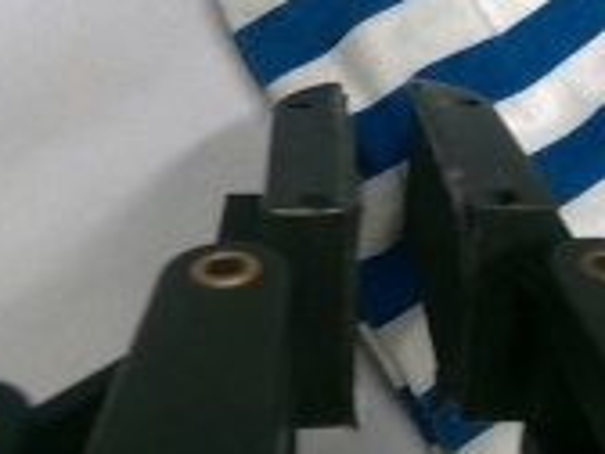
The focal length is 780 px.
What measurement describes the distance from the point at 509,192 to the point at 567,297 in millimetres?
17

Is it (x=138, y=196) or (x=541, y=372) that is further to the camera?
(x=138, y=196)

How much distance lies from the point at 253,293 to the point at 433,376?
0.04 metres

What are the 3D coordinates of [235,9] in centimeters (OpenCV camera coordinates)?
(-1.0, -3.2, 11.4)

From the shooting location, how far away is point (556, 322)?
0.07 meters

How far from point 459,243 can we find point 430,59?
3.7cm

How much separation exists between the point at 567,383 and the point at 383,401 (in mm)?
38

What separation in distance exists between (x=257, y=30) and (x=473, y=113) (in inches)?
1.38

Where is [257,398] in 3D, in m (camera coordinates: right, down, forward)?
(-0.003, 0.013, 0.061)

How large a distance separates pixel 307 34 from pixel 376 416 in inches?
2.10

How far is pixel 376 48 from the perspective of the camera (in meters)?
0.11

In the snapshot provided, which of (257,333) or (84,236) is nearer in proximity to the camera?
(257,333)

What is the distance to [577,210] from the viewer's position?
0.383ft

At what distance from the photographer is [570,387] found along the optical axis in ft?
0.24

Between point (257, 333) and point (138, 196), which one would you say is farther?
point (138, 196)

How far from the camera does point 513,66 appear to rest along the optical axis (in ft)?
0.38

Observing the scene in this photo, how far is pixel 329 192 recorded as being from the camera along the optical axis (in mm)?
83

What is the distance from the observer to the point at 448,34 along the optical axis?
11.1 cm

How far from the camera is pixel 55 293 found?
0.335 feet

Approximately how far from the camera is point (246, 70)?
0.369 ft

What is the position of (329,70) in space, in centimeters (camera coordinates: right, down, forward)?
(0.4, -2.2, 10.8)
